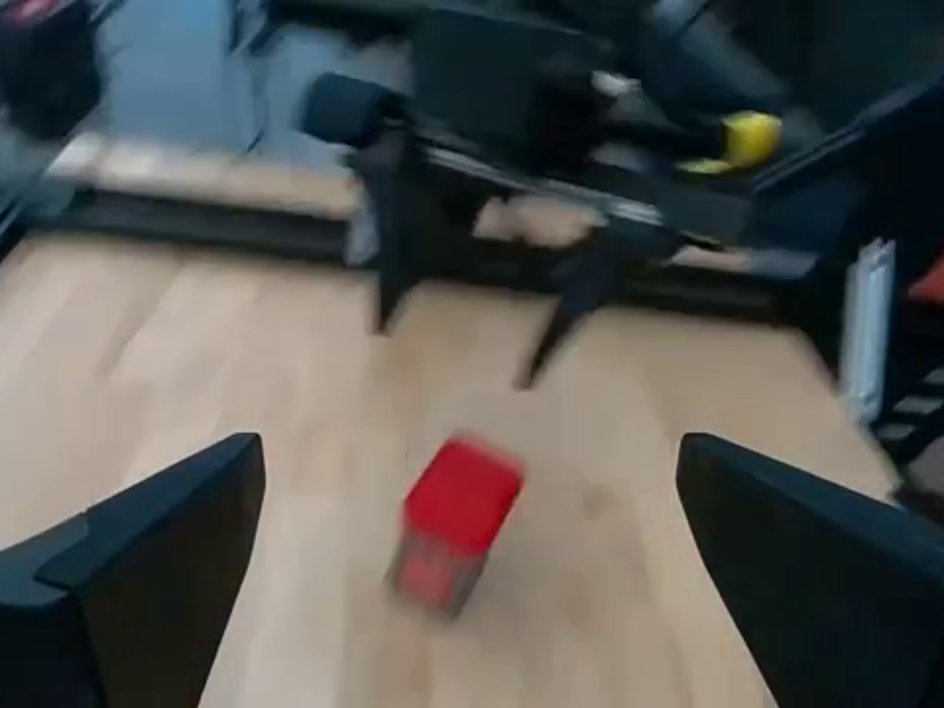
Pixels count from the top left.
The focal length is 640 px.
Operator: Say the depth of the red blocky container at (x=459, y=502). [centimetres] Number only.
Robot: 30.8
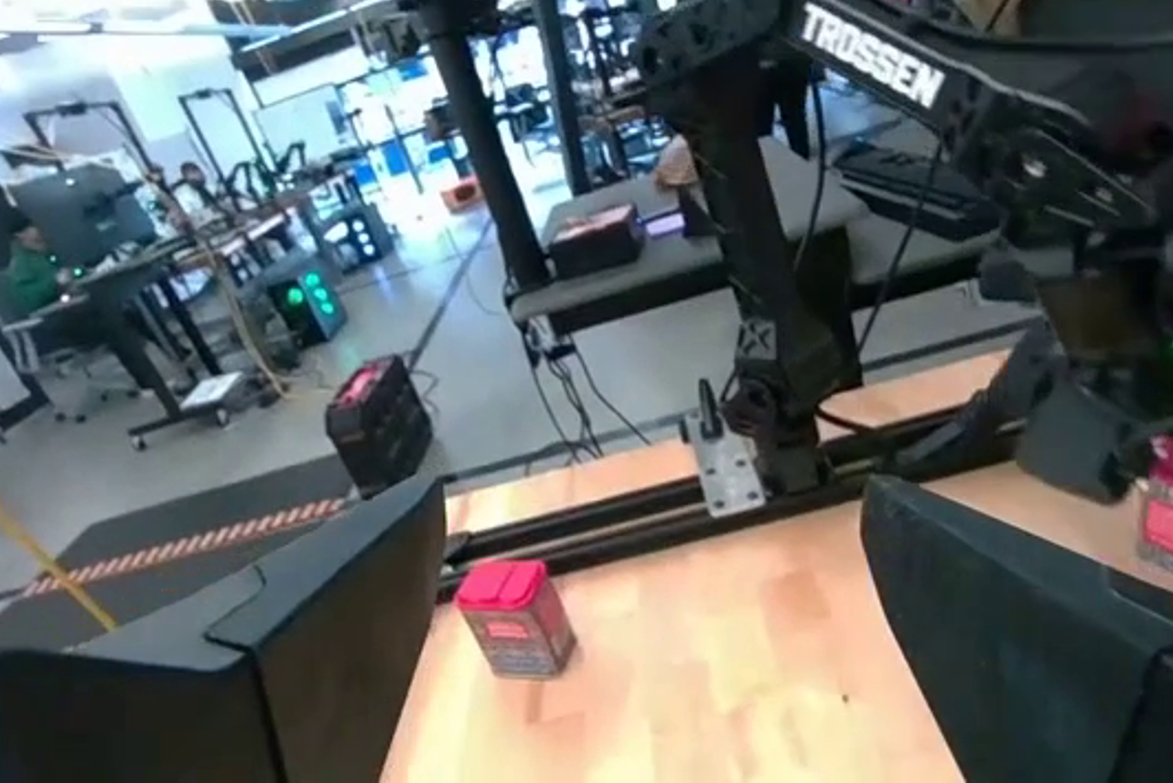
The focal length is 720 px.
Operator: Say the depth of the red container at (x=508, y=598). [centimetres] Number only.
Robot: 52.0
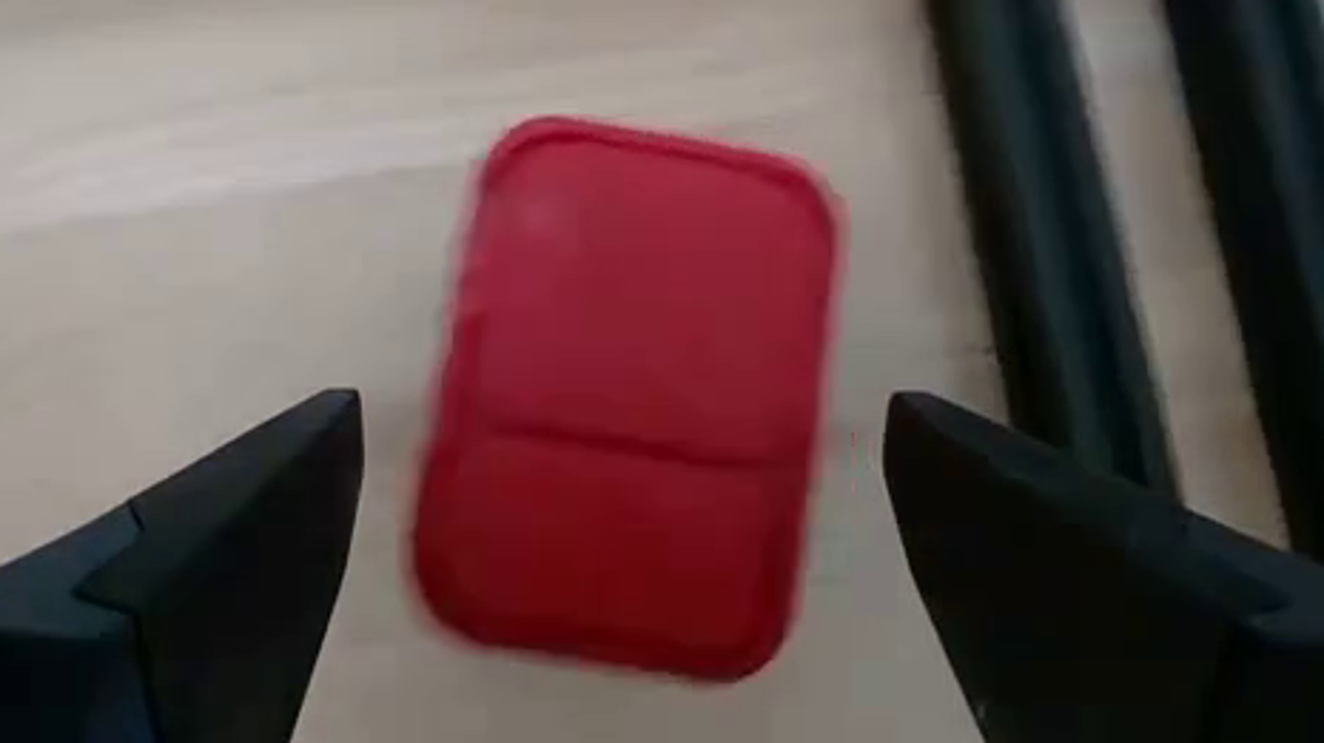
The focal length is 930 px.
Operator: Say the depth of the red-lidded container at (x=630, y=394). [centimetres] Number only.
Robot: 11.2
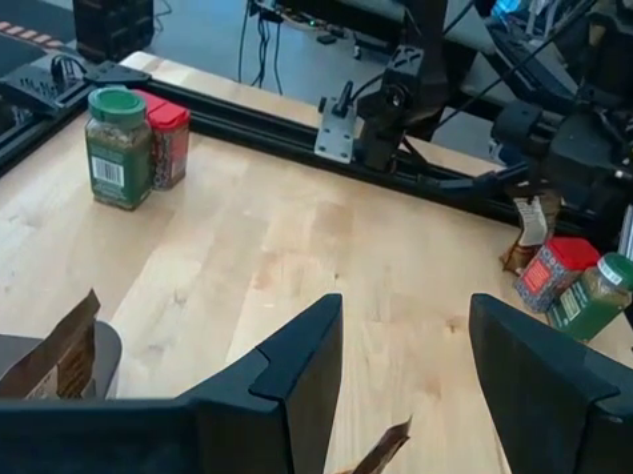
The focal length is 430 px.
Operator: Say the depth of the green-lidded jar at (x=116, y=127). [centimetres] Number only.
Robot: 36.9
